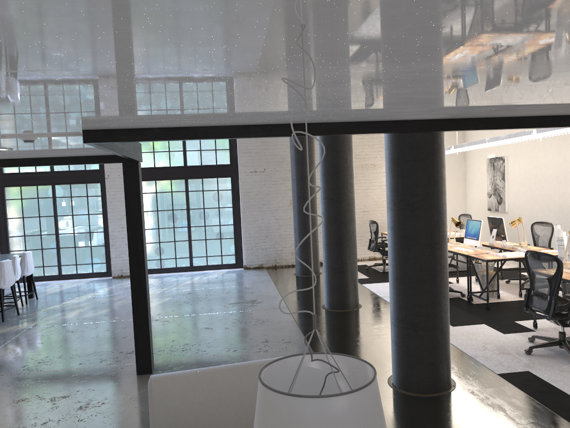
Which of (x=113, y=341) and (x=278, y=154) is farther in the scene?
(x=278, y=154)

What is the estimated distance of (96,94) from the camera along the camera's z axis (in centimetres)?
208

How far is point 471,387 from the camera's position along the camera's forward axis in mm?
4435

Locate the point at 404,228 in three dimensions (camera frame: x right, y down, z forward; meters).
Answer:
(1.04, 0.06, 4.29)

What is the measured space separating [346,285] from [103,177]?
269 inches

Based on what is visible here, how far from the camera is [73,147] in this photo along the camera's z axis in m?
4.16

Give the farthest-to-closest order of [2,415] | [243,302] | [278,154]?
1. [278,154]
2. [243,302]
3. [2,415]

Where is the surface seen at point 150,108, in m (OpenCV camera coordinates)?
(-0.67, -0.57, 2.47)

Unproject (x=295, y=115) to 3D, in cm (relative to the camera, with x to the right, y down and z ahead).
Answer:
(6, -63, 293)

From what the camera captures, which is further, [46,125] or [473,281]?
[473,281]

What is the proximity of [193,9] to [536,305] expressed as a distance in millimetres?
5117

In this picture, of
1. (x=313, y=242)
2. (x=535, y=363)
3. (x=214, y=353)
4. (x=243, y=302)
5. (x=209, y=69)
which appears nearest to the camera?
(x=209, y=69)

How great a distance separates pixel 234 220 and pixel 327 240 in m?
4.82

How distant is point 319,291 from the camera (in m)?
8.86

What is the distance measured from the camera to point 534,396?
4175mm

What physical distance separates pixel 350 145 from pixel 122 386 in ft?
14.8

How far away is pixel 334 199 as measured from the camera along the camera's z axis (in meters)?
7.29

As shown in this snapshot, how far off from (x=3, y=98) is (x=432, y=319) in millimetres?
3582

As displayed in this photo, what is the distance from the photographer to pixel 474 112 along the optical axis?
10.5 feet

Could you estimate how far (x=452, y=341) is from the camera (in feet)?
18.7

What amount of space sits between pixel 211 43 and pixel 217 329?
5671mm

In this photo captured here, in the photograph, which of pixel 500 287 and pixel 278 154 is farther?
pixel 278 154

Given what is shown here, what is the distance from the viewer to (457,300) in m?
7.69
